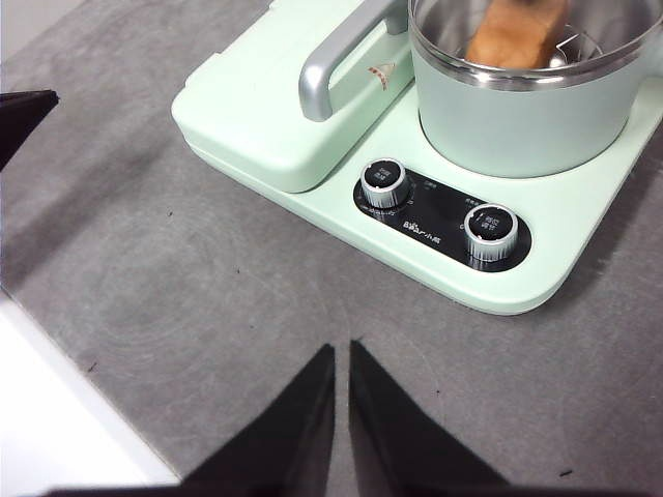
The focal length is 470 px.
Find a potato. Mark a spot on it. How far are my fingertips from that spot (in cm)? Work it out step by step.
Where the fingertips would meet: at (343, 359), depth ≈ 12.3 cm
Potato: at (514, 30), depth ≈ 30.2 cm
Forward = object depth - fingertip depth = 30.2 - 12.3 = 17.9 cm
Right of the fingertips ≈ 11.1 cm
Down from the fingertips ≈ -16.9 cm
Straight-line distance = √(forward² + right² + down²) = √(17.9² + 11.1² + (-16.9)²) = 27.0 cm
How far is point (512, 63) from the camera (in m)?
0.30
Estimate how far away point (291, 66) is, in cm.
40.6
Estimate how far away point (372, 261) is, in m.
0.39
